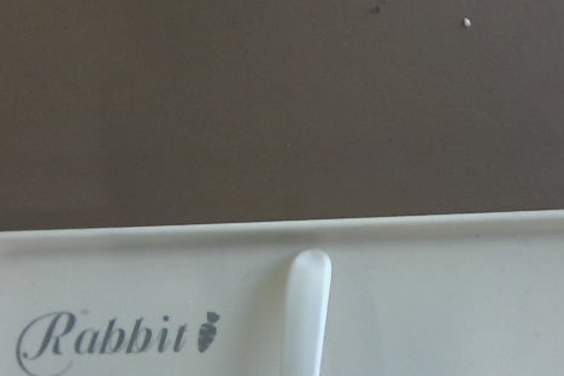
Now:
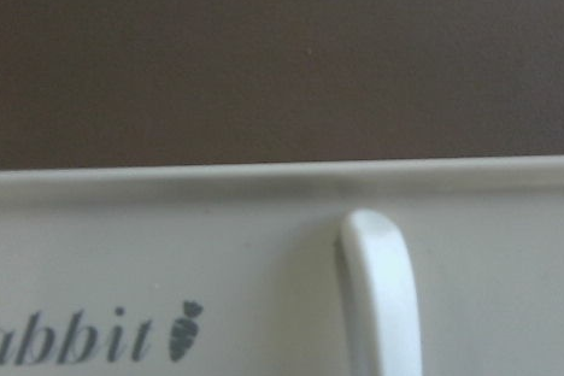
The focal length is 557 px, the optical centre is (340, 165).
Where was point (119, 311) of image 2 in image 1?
[166, 318]
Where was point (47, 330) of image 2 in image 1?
[120, 330]
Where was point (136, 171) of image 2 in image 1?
[177, 226]
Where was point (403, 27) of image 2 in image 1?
[350, 127]
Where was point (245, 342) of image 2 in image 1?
[247, 340]
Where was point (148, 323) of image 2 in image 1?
[184, 326]
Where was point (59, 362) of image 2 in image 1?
[127, 351]
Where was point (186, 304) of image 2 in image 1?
[208, 313]
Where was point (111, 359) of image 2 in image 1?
[160, 350]
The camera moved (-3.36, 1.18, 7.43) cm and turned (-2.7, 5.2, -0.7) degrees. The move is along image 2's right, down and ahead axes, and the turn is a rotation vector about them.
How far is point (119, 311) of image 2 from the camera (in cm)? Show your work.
Match in image 1: (166, 318)
Lens distortion: small
Without the rotation = (166, 318) rotated by (2.7, -5.2, 0.7) degrees = (109, 292)
Parallax in y = 292 - 311 = -19 px
Pixels from centre = 292 - 165 = 127 px
Depth = (focal length * move down - pixels from centre * move ahead) / parallax = (557 * 1.18 - 127 * 7.43) / (-19) = (657.26 - 943.61) / (-19) = -286.35 / (-19) = 15.1 cm
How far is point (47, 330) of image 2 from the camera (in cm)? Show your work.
Match in image 1: (120, 330)
Lens distortion: small
Without the rotation = (120, 330) rotated by (2.7, -5.2, 0.7) degrees = (61, 305)
Parallax in y = 305 - 330 = -25 px
Pixels from centre = 305 - 165 = 140 px
Depth = (focal length * move down - pixels from centre * move ahead) / parallax = (557 * 1.18 - 140 * 7.43) / (-25) = (657.26 - 1040.2) / (-25) = -382.94 / (-25) = 15.3 cm
